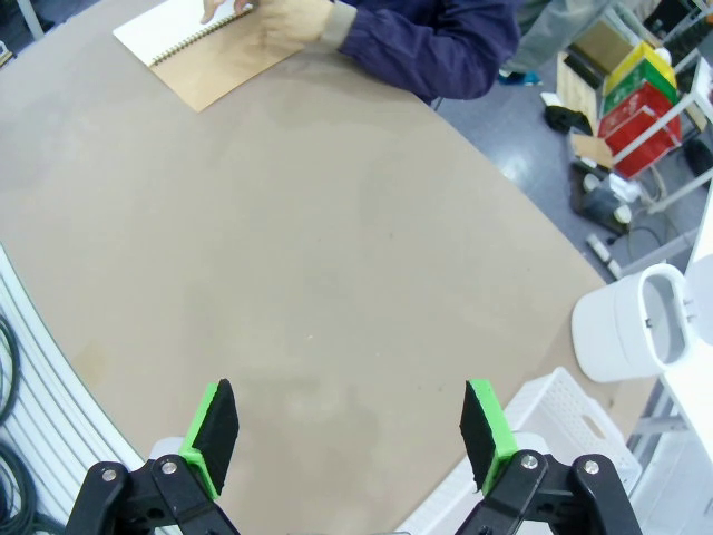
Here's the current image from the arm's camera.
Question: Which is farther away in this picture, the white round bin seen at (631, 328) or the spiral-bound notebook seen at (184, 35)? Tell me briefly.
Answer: The spiral-bound notebook, I'd say.

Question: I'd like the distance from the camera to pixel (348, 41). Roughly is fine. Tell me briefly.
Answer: 50 cm or so.

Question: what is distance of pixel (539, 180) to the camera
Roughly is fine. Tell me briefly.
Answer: Its depth is about 170 cm.

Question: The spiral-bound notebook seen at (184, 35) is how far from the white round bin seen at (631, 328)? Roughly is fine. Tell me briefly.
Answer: Around 76 cm, point to point.

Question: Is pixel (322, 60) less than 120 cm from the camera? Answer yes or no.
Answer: yes

